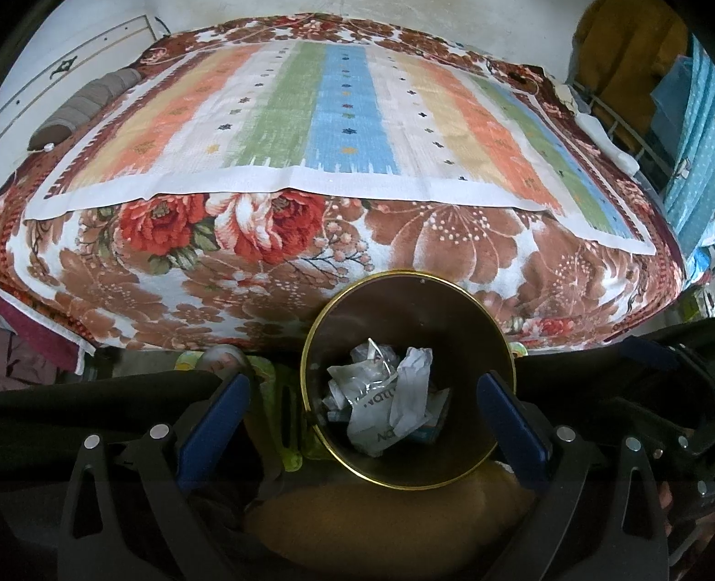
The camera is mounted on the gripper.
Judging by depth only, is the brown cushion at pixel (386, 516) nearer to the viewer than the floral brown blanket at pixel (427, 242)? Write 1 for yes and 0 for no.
1
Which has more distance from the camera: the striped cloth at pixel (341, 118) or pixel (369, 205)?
the striped cloth at pixel (341, 118)
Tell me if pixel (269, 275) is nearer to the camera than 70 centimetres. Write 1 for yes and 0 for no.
1
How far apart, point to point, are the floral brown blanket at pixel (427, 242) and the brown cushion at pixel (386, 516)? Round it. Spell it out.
thirty-one centimetres
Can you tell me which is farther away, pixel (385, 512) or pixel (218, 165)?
pixel (218, 165)
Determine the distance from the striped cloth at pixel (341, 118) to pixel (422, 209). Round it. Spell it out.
twenty-three centimetres
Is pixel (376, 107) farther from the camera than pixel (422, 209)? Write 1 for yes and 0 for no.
1
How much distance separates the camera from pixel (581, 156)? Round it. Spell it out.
sixty-one centimetres
